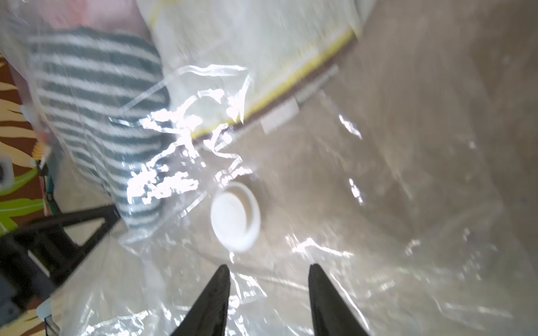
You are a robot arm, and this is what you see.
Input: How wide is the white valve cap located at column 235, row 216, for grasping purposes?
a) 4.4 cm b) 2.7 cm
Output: a) 4.4 cm
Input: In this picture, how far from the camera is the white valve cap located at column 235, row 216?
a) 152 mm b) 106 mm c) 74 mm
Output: a) 152 mm
